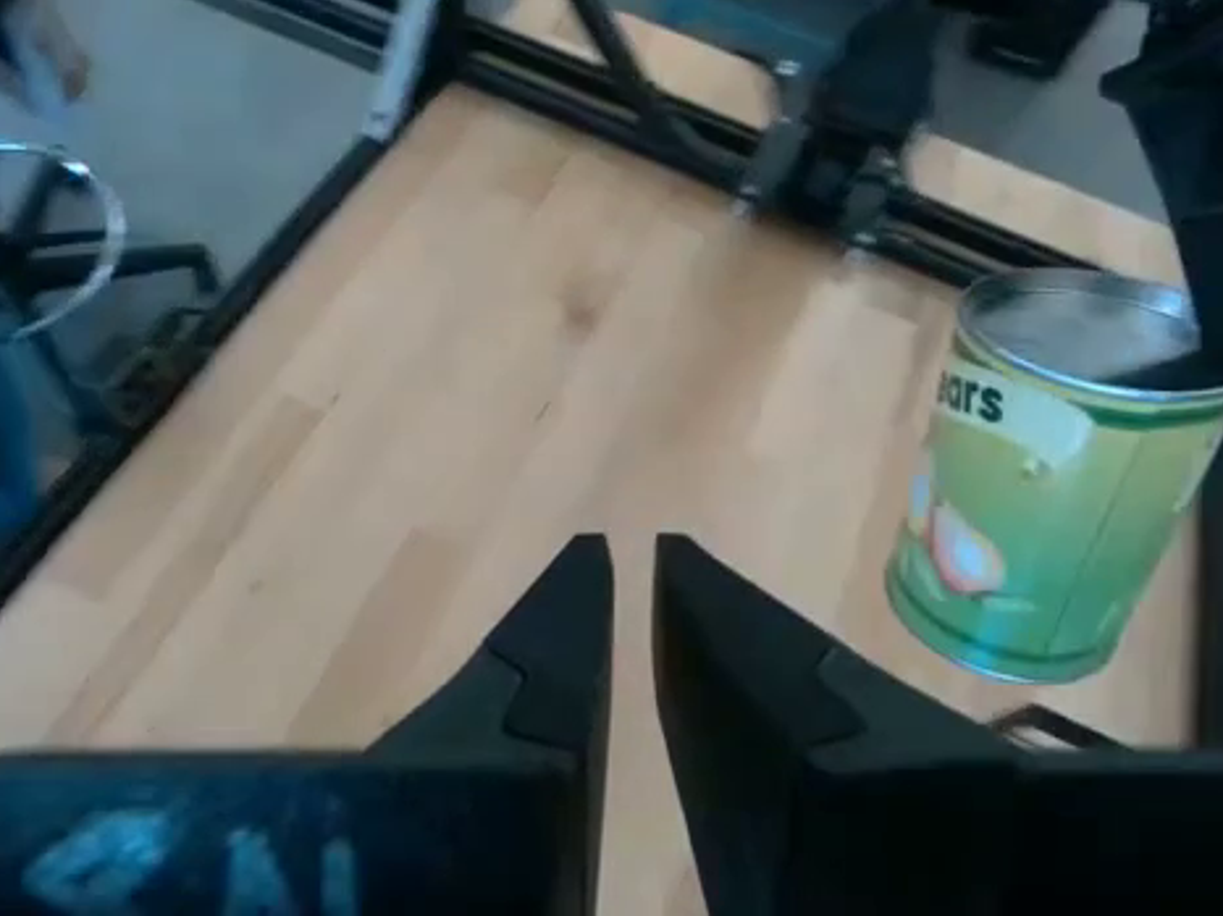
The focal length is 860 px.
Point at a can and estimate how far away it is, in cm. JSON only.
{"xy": [1066, 444], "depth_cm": 20.4}
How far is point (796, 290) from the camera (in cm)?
71.9
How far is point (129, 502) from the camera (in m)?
0.555
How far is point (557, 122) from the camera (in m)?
0.788
